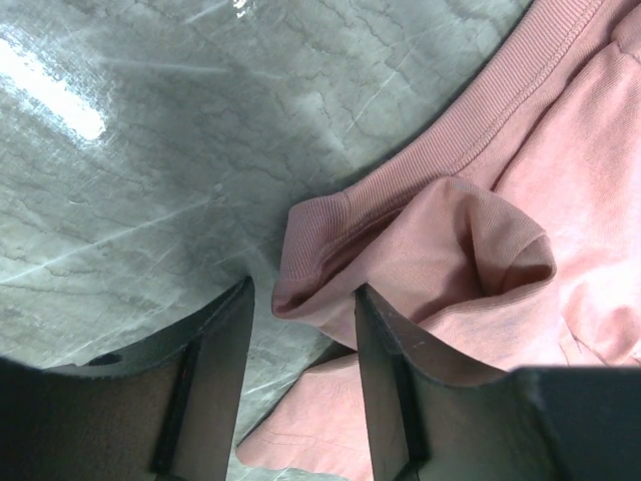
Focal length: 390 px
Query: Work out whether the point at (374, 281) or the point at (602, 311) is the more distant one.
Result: The point at (602, 311).
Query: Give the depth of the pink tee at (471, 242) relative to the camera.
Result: About 15.1 cm.
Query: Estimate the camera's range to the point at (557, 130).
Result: About 15.1 cm.
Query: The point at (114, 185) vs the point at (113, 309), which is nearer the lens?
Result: The point at (114, 185).
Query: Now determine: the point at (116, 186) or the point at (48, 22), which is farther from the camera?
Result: The point at (116, 186).
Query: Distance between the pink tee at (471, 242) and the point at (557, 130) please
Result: About 5.5 cm.
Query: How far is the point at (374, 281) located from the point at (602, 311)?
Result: About 17.0 cm.
